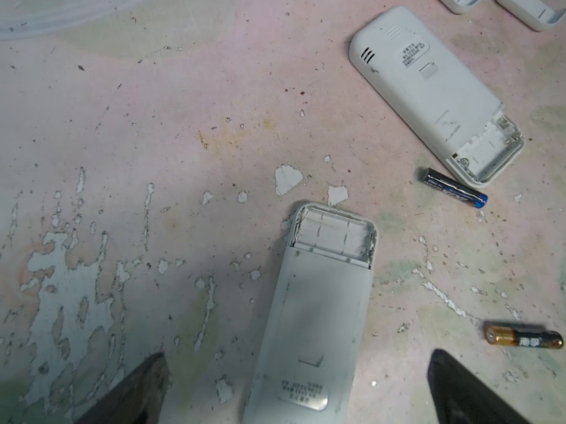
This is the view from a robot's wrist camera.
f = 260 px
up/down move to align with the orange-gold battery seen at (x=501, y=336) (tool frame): down: 4.8 centimeters
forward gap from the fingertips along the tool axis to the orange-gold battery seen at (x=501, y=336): 4.9 centimeters
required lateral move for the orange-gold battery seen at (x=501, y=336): right
